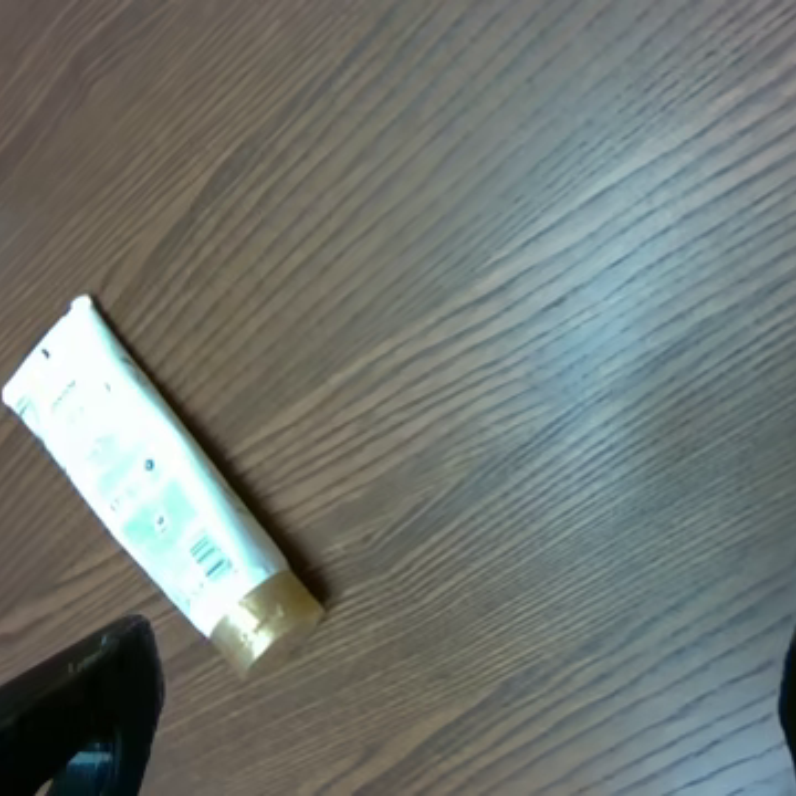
End to end, the tube spans about 21.2 centimeters.
